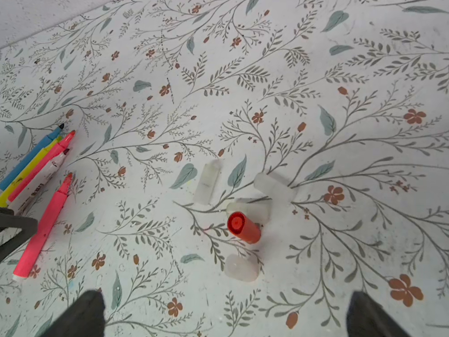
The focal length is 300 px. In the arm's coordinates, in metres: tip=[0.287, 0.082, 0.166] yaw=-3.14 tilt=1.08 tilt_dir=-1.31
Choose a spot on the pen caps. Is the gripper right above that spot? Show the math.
Pen caps: pixel (243, 225)
Spot straight below the gripper: (316, 324)
Gap right in the image ≈ -0.039 m
Gap up in the image ≈ 0.061 m
Image right, in the arm's axes = (cos(yaw), sin(yaw)) = (cos(-3.14), sin(-3.14)) = (-1.000, -0.002)
Image up, in the arm's axes = (-sin(yaw), cos(yaw)) = (0.002, -1.000)
Move = gap right × image right + gap up × image up = -0.039 × (-1.000, -0.002) + 0.061 × (0.002, -1.000) = (0.039, -0.061) m
Goal = tip + move = (0.287, 0.082) + (0.039, -0.061) = (0.326, 0.021) m
Length of the move = √(0.039² + (-0.061)²) = 0.072 m
Lined up (within 0.02 m)? 0.072 ≥ 0.02, so no
